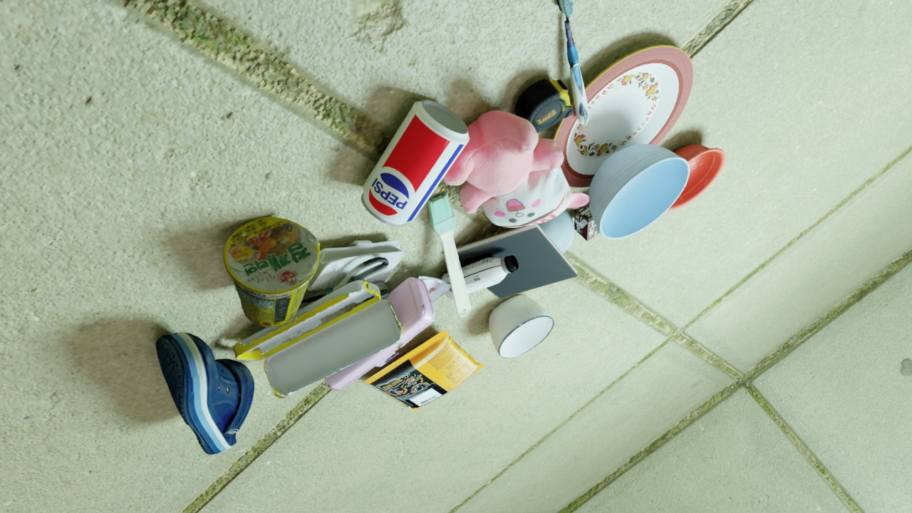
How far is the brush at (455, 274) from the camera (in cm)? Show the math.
Edge pixels: (435, 197), (469, 313)
Real span across the view ≈ 16.7 cm
Span in pixels = √((469 - 435)² + (313 - 197)²) = 121 px
Focal length ≈ 650 px
Distance from the camera = focal length × real span / span in pixels = 650 × 16.7 / 121 = 89.7 cm
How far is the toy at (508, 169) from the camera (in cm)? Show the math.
Edge pixels: (481, 115), (552, 219)
Real span across the view ≈ 15.7 cm
Span in pixels = √((552 - 481)² + (219 - 115)²) = 126 px
Distance from the camera = focal length × real span / span in pixels = 650 × 15.7 / 126 = 81.0 cm
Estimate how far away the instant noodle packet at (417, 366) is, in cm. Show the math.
Edge pixels: (365, 382), (482, 365)
Real span across the view ≈ 21.1 cm
Span in pixels = √((482 - 365)² + (382 - 365)²) = 118 px
Distance from the camera = focal length × real span / span in pixels = 650 × 21.1 / 118 = 116.2 cm
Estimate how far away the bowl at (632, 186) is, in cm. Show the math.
Edge pixels: (588, 189), (684, 189)
Real span across the view ≈ 13.6 cm
Span in pixels = 684 - 588 = 96 px
Distance from the camera = focal length × real span / span in pixels = 650 × 13.6 / 96 = 92.1 cm
